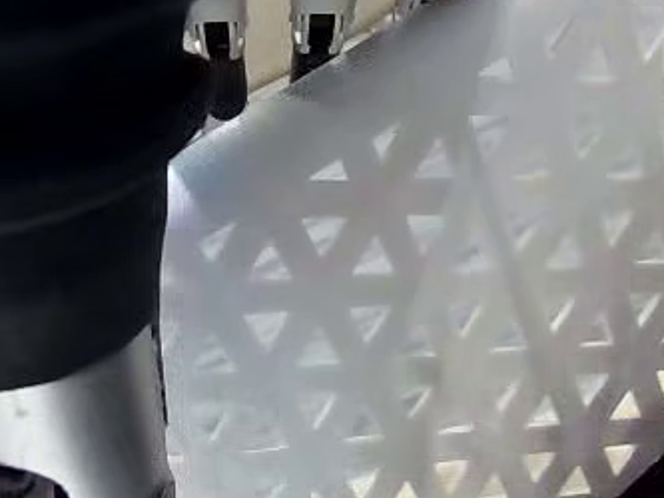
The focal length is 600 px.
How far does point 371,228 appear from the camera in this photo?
11.8cm

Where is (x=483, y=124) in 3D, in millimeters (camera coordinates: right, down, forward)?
(29, -24, 121)

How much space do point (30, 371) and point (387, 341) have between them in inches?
3.23

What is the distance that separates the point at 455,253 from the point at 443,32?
4.3 centimetres

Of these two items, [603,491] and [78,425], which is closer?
[78,425]

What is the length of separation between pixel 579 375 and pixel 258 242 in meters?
0.086

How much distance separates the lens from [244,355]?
0.370 feet

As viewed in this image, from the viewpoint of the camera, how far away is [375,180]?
0.380 feet

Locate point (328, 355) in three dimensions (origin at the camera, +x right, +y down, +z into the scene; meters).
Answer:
(-0.001, 0.022, 0.122)

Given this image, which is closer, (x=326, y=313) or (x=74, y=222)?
(x=74, y=222)

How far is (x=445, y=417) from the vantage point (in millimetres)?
138

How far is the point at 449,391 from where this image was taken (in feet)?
0.447

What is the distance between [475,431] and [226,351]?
6.5cm

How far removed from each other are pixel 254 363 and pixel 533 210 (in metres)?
0.066

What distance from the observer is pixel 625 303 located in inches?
5.77

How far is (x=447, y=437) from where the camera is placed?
13.9cm

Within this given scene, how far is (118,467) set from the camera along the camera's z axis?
0.067 metres

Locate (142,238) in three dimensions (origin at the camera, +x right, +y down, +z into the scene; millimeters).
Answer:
(-19, -1, 59)

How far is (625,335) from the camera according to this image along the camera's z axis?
0.149 metres

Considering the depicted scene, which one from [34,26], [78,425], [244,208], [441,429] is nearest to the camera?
[34,26]

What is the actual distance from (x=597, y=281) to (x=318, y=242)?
68 millimetres

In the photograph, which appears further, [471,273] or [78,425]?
[471,273]

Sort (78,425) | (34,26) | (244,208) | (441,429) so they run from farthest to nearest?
1. (441,429)
2. (244,208)
3. (78,425)
4. (34,26)
